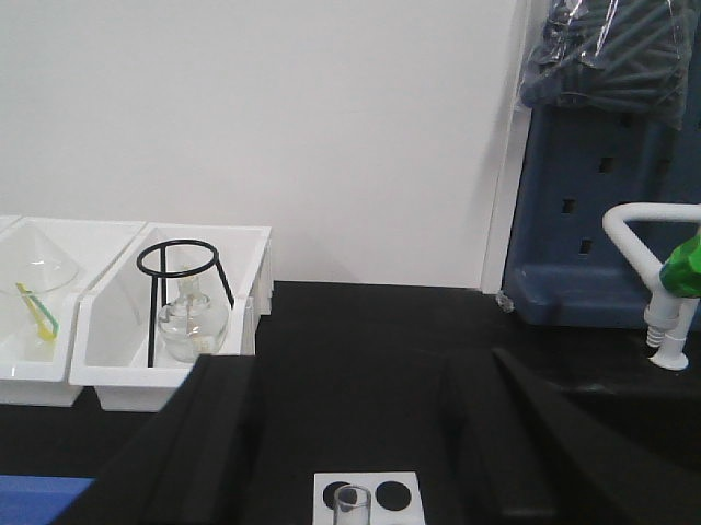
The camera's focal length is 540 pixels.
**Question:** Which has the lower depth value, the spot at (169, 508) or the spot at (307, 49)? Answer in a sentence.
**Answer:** The spot at (169, 508) sits closer.

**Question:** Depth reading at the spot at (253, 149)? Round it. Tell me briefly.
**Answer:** About 28 inches.

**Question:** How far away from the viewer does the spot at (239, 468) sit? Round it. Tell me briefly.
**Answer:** Roughly 3 inches.

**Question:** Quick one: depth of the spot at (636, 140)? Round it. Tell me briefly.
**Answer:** 26 inches, roughly.

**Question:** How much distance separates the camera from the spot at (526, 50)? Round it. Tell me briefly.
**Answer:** Maybe 25 inches.

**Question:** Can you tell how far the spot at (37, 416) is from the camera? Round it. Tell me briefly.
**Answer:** About 21 inches.

